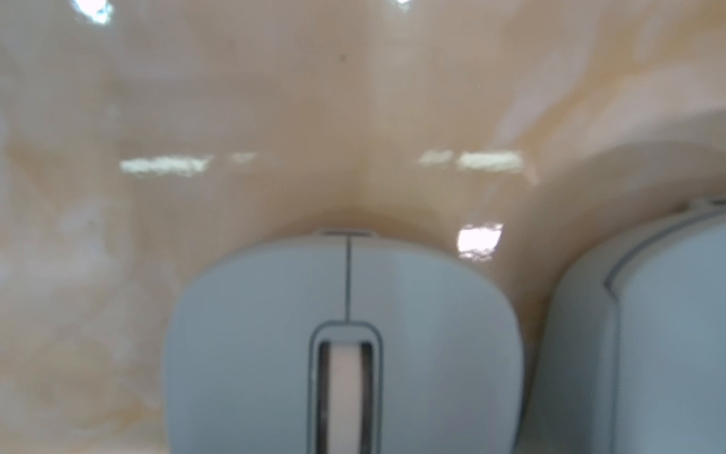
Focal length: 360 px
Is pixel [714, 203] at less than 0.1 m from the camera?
yes

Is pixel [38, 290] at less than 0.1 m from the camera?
yes

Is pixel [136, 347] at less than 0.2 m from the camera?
yes

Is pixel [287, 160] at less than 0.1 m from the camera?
yes

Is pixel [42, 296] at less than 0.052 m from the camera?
no

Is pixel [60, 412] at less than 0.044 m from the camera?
no

